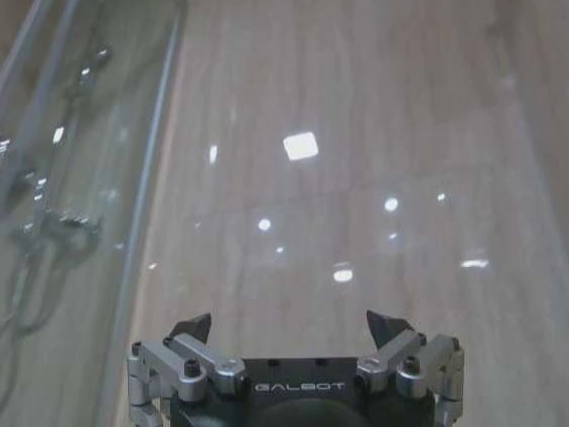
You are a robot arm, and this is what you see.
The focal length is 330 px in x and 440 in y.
Is pixel <145, 194> nearer to the camera than pixel <313, 282>, or the other way round? pixel <313, 282>
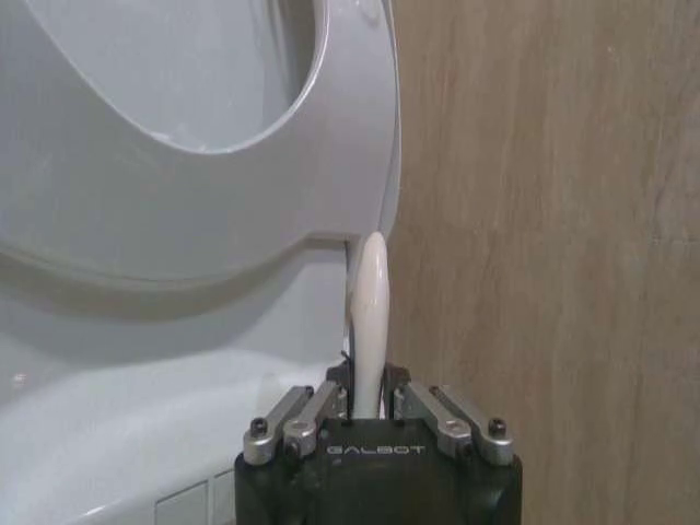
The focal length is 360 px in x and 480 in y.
Is pixel <623, 407> nearer to the camera than pixel <290, 160>, or the other way round? pixel <290, 160>
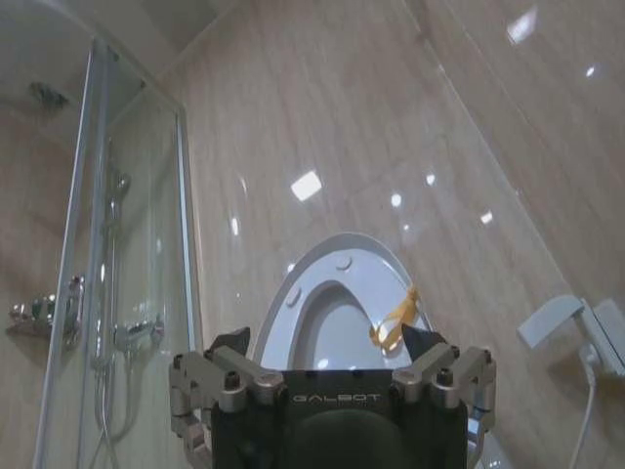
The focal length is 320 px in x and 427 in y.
Is pixel <433, 180> nearer to the camera than pixel <105, 111>, or the other way round? pixel <433, 180>
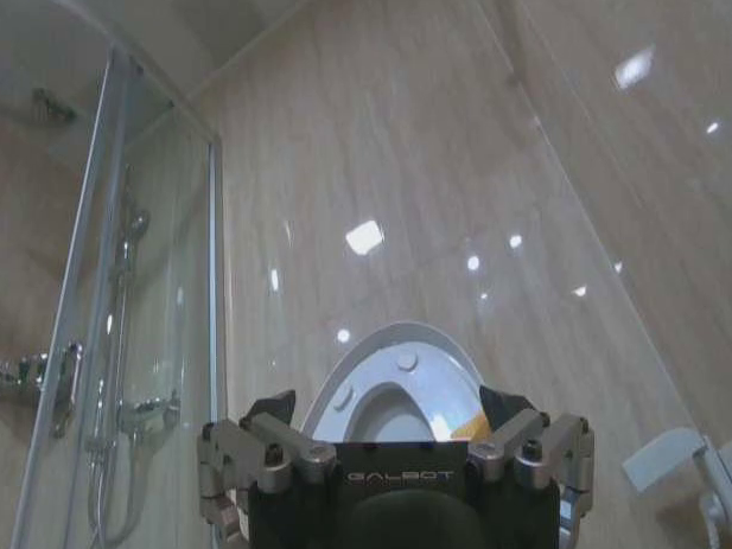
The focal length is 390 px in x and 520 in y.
Is pixel <564, 317> nearer to the camera than pixel <434, 350>, or the other way round? pixel <434, 350>
